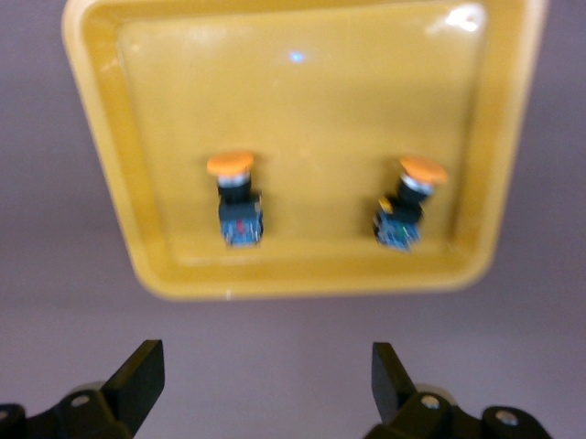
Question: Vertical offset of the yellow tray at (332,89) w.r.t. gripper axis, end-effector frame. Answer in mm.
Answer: up: 151

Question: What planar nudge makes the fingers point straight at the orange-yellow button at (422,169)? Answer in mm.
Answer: right: 118, up: 87

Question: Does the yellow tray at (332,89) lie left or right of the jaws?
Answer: right

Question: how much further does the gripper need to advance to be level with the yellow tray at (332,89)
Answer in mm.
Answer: 141

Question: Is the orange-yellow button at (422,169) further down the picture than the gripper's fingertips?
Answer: no

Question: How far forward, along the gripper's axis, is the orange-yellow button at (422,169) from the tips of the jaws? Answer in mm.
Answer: 141

